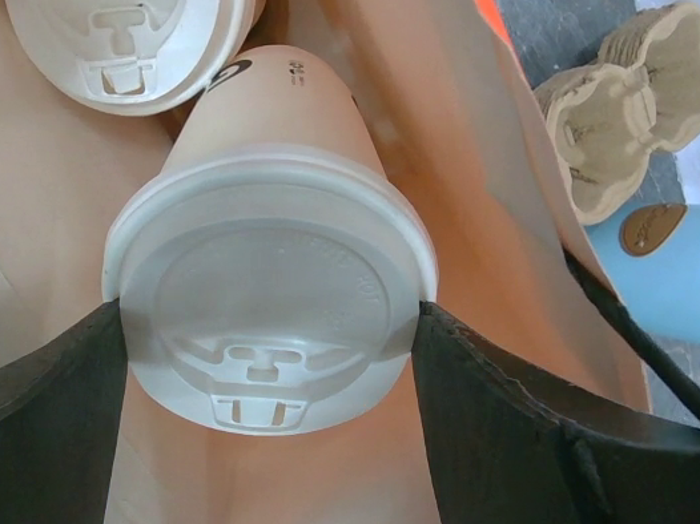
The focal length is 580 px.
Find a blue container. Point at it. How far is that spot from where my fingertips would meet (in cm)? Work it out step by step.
Where the fingertips would meet: at (271, 314), depth ≈ 15.0 cm
Blue container: at (674, 250), depth ≈ 40.1 cm
Ahead = object depth - fingertip depth = 40.1 - 15.0 = 25.1 cm
Right of the fingertips ≈ 28.0 cm
Down from the fingertips ≈ -1.6 cm
Distance = √(ahead² + right² + down²) = √(25.1² + 28.0² + (-1.6)²) = 37.6 cm
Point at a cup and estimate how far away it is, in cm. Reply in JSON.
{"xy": [270, 263], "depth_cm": 13.4}
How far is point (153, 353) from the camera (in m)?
0.149
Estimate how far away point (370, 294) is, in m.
0.139
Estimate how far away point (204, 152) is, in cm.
13.8
